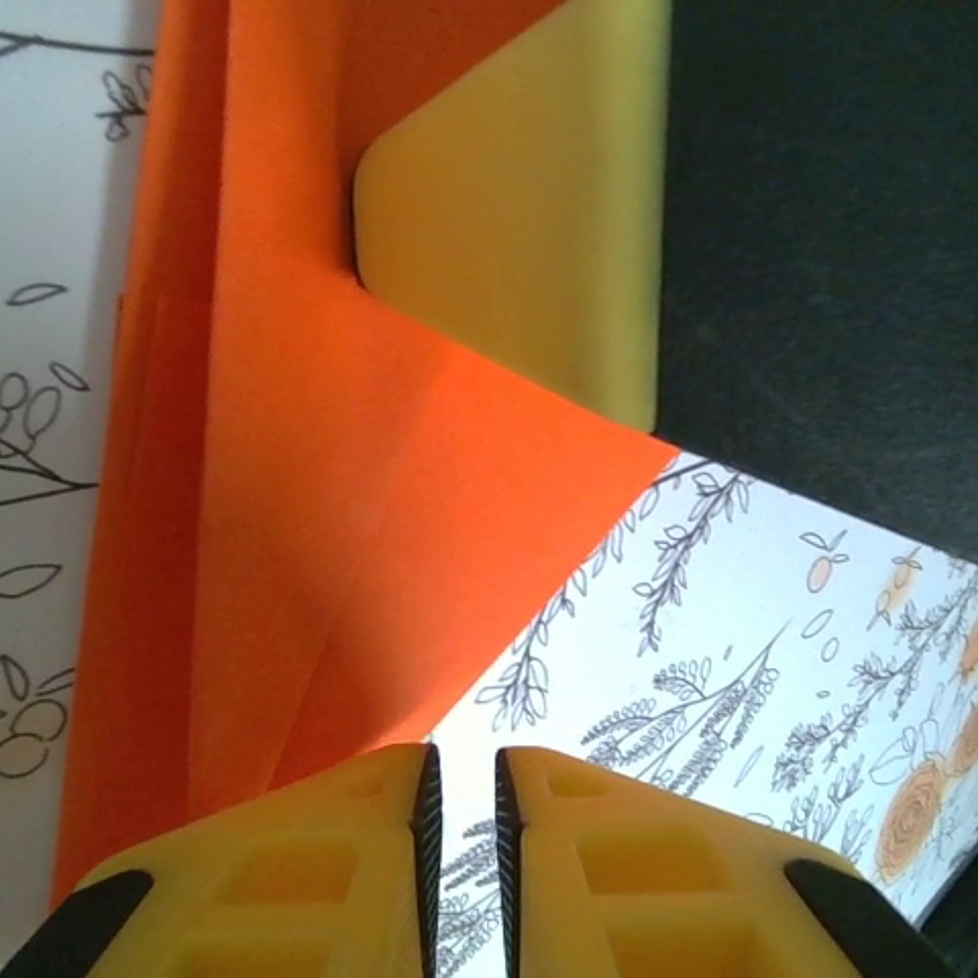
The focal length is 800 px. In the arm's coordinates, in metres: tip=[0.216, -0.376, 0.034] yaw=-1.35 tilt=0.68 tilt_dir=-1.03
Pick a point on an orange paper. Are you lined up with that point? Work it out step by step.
Orange paper: pixel (345, 508)
Where the gripper would land if it went straight down: (389, 720)
Gap right in the image ≈ -0.005 m
Gap up in the image ≈ 0.031 m
Image right, in the arm's axes = (cos(yaw), sin(yaw)) = (cos(-1.35), sin(-1.35)) = (0.219, -0.976)
Image up, in the arm's axes = (-sin(yaw), cos(yaw)) = (0.976, 0.219)
Move = gap right · image right + gap up · image up = -0.005 · (0.219, -0.976) + 0.031 · (0.976, 0.219) = (0.029, 0.012) m
Target = tip + move = (0.216, -0.376) + (0.029, 0.012) = (0.245, -0.364) m
Length of the move = √(0.029² + 0.012²) = 0.031 m
Lined up (within 0.02 m)? 0.031 ≥ 0.02, so no
